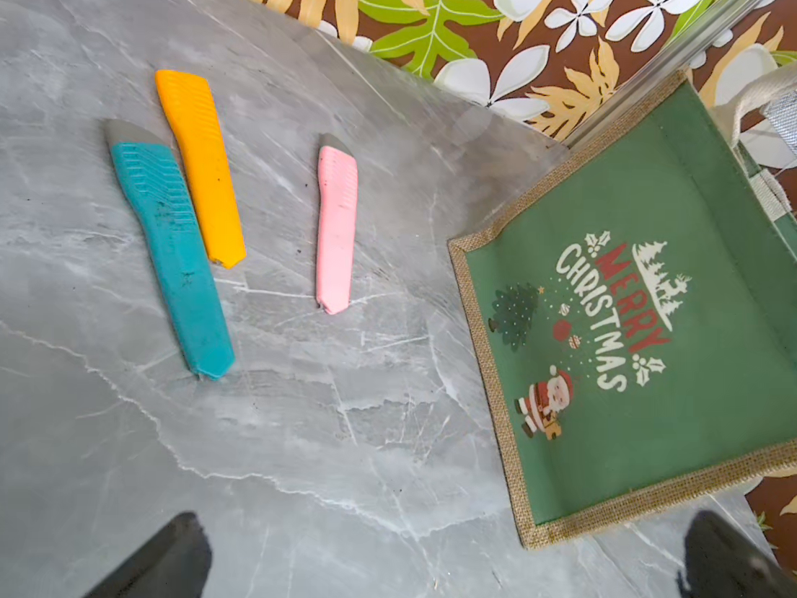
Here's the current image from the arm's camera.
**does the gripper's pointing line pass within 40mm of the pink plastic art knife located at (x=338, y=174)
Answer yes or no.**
no

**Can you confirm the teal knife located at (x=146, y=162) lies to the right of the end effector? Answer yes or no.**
no

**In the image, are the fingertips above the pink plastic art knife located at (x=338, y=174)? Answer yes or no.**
No.

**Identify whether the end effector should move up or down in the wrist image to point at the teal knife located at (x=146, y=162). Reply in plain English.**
Up, in the camera frame.

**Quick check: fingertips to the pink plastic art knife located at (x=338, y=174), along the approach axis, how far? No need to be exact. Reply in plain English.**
That'd be 322mm.

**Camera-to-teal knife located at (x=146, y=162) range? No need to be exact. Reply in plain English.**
About 286mm.

